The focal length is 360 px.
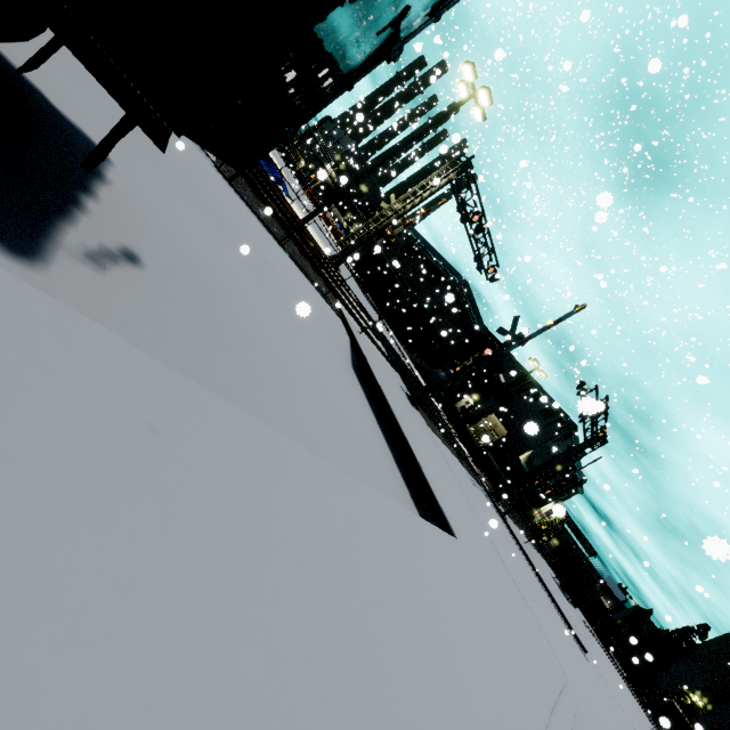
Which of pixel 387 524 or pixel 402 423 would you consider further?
pixel 402 423

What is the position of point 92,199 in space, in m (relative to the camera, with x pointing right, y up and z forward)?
(-2.54, 1.55, 3.41)

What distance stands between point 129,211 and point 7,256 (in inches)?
79.1

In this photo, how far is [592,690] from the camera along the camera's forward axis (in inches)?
551

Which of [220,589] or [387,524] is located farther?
[387,524]

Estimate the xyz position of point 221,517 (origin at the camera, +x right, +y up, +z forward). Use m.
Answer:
(-0.71, -0.76, 1.82)

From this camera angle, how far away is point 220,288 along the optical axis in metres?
4.93

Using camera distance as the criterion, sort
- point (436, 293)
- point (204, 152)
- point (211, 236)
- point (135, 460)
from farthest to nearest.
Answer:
point (436, 293) > point (204, 152) > point (211, 236) > point (135, 460)

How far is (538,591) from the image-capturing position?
18.5 m

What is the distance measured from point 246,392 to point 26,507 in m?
2.73

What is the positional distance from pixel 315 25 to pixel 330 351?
6629 millimetres

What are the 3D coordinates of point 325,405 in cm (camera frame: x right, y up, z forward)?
(-65, -66, 599)

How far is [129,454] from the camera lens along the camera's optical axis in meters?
1.55

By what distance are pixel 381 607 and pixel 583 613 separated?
86418mm

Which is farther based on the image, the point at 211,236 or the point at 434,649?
the point at 211,236

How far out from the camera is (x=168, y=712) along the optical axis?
1139 millimetres

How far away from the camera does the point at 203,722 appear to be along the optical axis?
122 centimetres

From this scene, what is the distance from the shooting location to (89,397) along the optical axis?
1548 mm

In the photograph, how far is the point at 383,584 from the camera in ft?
9.63

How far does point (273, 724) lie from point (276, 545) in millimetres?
751

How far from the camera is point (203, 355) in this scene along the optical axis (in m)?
3.52

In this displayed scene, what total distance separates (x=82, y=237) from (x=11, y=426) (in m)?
2.38

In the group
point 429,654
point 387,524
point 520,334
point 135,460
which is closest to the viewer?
point 135,460
